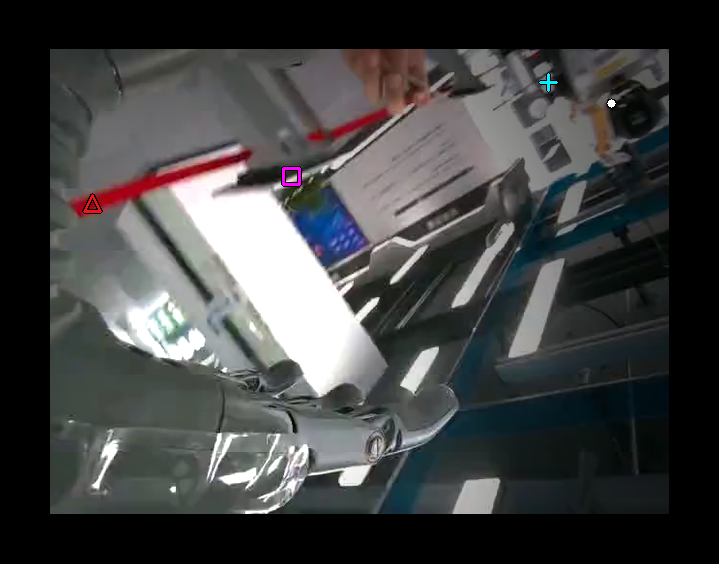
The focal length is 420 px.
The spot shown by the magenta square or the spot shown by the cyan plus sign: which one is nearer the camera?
spot shown by the magenta square
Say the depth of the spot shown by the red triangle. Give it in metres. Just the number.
1.15
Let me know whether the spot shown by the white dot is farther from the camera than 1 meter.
Yes
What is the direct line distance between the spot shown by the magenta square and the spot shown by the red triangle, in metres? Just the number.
0.58
